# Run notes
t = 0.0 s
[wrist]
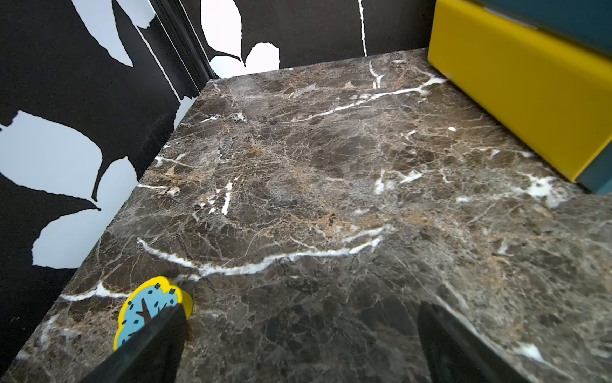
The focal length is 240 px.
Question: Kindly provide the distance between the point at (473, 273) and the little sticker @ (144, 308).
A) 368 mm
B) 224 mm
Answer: B)

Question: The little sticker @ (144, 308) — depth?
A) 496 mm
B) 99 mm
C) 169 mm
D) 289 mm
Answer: C)

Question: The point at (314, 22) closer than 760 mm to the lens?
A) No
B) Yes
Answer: B)

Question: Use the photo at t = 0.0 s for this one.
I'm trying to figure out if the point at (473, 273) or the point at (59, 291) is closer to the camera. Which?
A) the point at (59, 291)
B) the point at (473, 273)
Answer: B)

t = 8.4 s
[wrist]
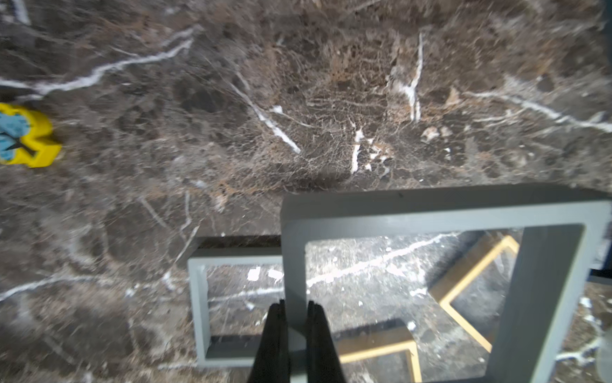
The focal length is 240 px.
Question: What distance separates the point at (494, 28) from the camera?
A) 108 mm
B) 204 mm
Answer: B)

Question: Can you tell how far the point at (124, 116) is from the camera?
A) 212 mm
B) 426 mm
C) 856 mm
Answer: A)

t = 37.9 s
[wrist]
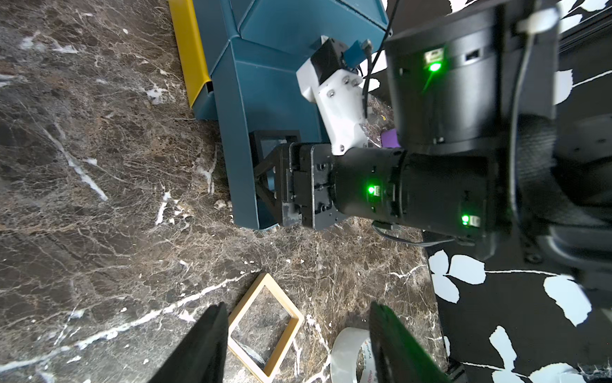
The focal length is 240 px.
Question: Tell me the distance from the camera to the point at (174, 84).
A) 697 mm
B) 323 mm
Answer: B)

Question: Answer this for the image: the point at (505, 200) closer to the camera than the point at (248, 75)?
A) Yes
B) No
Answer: A)

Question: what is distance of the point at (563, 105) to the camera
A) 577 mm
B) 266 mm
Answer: A)

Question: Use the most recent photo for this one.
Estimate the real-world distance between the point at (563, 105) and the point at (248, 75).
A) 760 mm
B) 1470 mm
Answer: A)

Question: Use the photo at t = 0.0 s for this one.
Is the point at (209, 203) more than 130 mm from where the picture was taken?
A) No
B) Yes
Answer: B)

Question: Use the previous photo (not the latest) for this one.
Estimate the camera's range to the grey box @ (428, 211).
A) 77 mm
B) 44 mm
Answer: A)

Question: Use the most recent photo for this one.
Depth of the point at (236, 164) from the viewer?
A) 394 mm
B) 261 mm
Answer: B)

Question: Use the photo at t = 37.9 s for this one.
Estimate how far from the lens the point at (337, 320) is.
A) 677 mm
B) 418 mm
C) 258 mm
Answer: B)

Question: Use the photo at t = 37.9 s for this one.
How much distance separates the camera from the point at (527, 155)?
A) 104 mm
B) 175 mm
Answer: A)

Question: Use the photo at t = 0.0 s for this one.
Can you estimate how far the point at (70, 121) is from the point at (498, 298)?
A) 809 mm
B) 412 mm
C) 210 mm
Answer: B)

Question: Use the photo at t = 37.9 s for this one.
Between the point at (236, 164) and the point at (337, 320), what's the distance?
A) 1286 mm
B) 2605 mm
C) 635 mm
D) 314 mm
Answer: D)

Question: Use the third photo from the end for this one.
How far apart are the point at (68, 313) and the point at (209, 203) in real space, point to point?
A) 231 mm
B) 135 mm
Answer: B)

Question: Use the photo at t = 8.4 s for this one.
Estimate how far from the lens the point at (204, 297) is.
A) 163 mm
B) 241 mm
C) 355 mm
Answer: B)

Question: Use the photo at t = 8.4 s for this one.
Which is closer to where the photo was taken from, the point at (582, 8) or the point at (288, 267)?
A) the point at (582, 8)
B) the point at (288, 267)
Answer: B)

